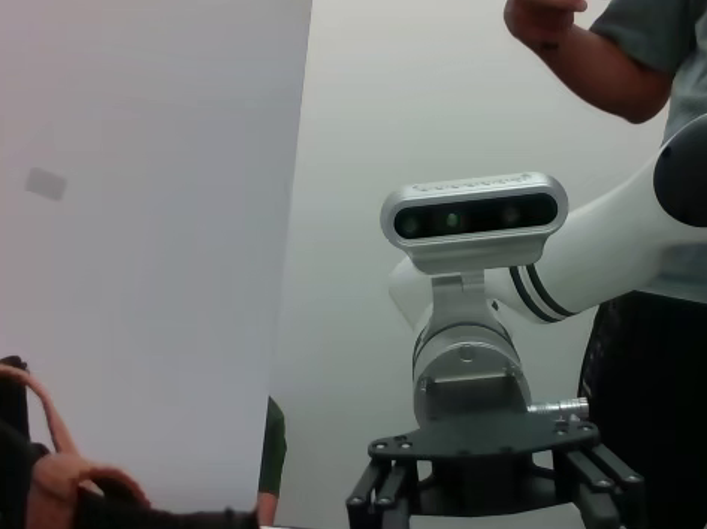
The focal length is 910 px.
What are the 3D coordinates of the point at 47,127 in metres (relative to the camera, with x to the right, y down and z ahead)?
(-0.253, -0.113, 0.769)

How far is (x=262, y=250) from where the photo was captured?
795 millimetres

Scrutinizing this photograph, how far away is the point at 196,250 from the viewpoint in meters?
0.786

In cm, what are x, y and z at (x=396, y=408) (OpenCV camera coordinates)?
(10.7, 35.8, 224.5)

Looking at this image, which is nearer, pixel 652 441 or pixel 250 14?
pixel 250 14

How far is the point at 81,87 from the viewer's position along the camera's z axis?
770 mm

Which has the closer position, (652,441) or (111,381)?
(111,381)

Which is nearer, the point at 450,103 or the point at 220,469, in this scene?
the point at 220,469

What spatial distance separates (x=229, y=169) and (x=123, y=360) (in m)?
0.186

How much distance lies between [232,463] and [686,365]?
0.481 meters

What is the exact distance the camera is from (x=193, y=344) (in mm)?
788

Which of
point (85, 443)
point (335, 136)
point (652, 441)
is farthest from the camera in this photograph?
point (335, 136)

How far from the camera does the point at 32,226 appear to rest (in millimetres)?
769

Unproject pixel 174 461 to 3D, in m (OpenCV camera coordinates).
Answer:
(-0.154, 0.170, 0.788)

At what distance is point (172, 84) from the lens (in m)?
0.777

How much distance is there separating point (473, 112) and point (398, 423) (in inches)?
30.81

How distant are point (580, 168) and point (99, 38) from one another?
1650 mm

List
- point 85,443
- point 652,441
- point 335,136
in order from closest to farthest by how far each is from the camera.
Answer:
point 85,443 < point 652,441 < point 335,136

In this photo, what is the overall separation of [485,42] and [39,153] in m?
1.590

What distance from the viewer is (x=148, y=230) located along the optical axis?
2.559ft

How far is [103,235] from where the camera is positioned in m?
0.776

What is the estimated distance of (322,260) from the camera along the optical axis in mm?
2204

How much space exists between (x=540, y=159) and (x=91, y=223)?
1609 mm
